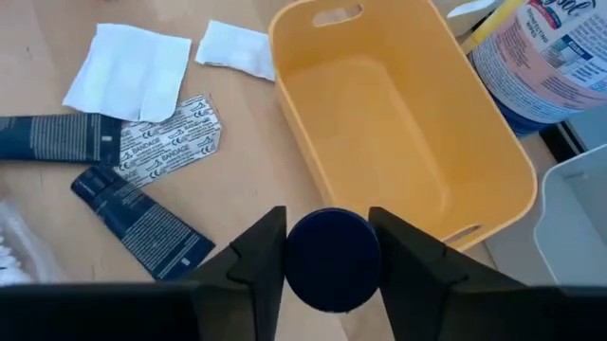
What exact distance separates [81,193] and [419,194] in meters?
0.270

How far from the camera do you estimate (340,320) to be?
241 millimetres

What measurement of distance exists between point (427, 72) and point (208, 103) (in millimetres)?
196

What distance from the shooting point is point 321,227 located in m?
0.086

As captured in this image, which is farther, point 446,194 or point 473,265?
point 446,194

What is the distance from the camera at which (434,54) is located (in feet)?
0.850

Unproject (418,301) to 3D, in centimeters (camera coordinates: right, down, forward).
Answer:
(2.7, 3.1, 7.1)

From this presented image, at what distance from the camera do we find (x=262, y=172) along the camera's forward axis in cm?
26.4

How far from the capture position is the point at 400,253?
0.259 feet

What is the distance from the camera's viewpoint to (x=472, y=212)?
239 millimetres

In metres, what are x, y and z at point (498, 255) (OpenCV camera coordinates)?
(0.174, 0.077, 0.271)

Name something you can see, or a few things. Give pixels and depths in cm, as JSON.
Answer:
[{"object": "black tube", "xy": [333, 260], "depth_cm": 8.5}, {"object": "jar", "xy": [549, 57], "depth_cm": 20.3}, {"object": "grey tray", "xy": [579, 213], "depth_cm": 30.9}]

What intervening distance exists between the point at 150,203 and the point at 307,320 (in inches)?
5.81

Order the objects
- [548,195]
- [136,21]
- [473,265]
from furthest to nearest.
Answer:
[548,195] → [136,21] → [473,265]

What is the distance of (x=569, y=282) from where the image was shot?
0.937 feet

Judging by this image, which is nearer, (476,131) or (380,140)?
(476,131)

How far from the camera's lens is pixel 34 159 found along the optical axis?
223mm

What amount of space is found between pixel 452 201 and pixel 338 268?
0.229 metres
